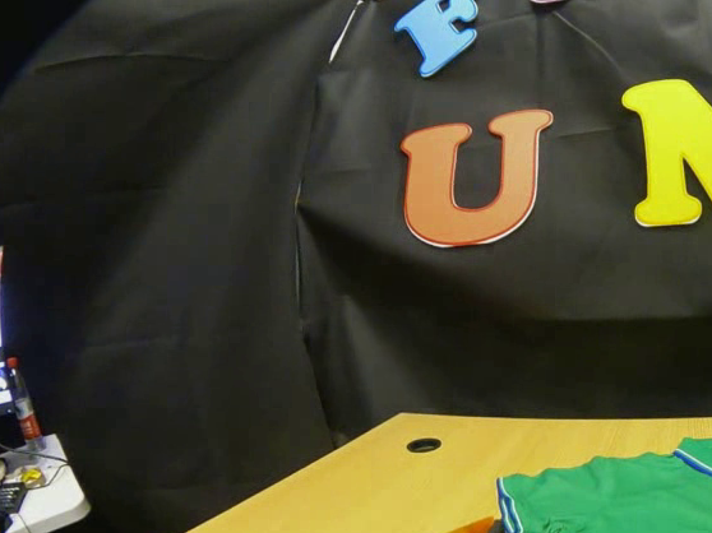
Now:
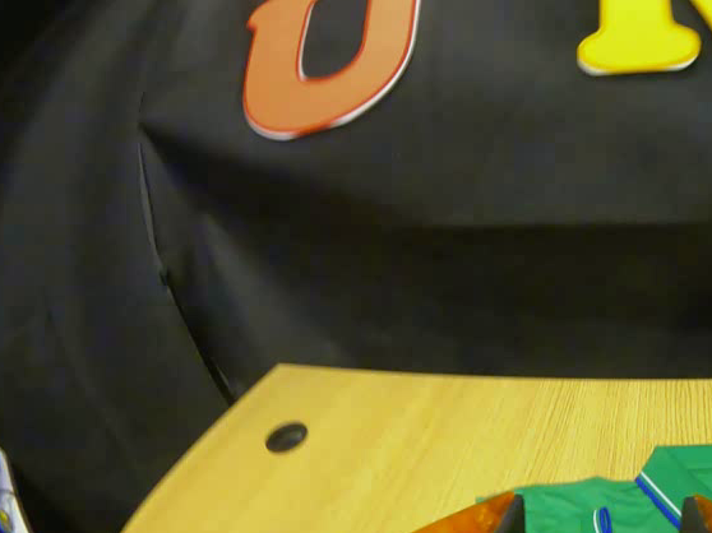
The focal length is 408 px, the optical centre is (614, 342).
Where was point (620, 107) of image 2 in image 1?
[658, 245]
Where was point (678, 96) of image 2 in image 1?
[689, 235]
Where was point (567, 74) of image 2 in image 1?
[628, 223]
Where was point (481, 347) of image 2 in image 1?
[564, 398]
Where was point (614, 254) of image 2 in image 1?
[654, 334]
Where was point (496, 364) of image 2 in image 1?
[573, 410]
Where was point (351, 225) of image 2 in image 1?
[483, 310]
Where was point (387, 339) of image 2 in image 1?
[492, 393]
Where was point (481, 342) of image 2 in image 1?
[564, 394]
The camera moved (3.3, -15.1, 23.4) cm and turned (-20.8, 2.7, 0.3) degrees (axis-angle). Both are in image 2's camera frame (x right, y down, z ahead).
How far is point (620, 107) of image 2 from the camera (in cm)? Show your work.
Match in image 1: (658, 245)
Lens distortion: too large to triangulate
Depth by eye ≈ 28.2 cm
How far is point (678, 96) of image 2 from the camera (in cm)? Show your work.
Match in image 1: (689, 235)
Lens distortion: too large to triangulate
Depth by eye ≈ 27.0 cm
